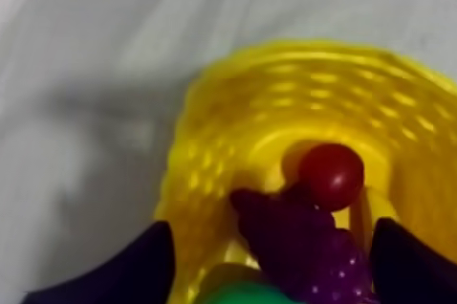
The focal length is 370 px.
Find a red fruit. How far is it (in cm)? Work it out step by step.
Position in the image: (331, 174)
Endpoints: (300, 160), (359, 190)
Apparent size = sqrt((359 - 300)**2 + (190 - 160)**2) = 66 px
Actual size ~ 4.9 cm
Distance = focal length * actual size / apparent size = 370 * 4.9 / 66 = 27.5 cm
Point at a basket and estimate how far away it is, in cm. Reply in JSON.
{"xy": [422, 128], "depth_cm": 23.8}
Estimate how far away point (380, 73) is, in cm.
21.2
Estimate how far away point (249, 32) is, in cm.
31.6
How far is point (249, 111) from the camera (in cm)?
25.4
